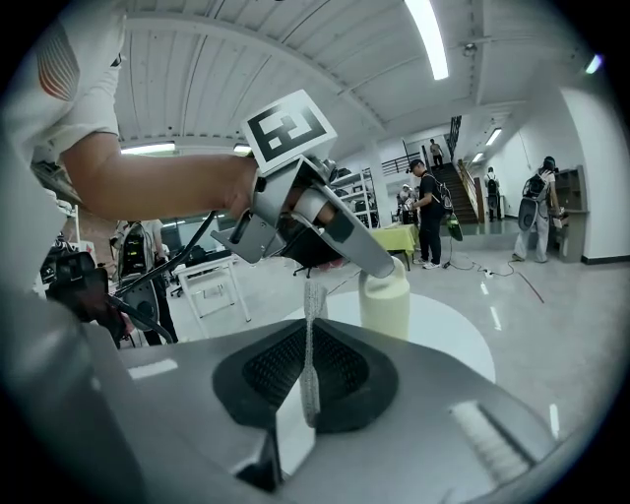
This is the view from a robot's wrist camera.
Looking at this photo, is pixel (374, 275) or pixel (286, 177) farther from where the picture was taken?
pixel (374, 275)

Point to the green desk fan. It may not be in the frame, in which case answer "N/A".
N/A

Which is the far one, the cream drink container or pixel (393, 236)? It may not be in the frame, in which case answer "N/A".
pixel (393, 236)

